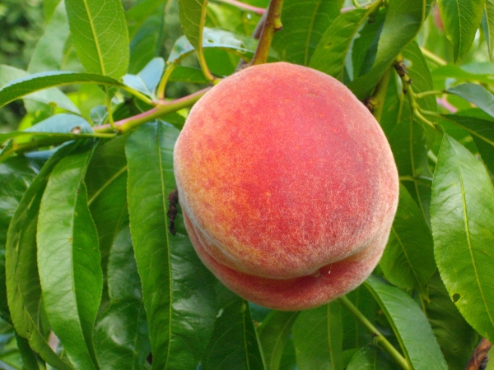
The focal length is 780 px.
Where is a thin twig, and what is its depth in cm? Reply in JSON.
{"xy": [153, 113], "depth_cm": 28.8}
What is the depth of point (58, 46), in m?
0.360
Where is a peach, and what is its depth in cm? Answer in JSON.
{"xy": [285, 186], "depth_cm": 22.2}
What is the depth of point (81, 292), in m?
0.257
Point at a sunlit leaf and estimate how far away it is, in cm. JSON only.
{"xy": [69, 259], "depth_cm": 26.1}
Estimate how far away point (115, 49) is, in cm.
28.7
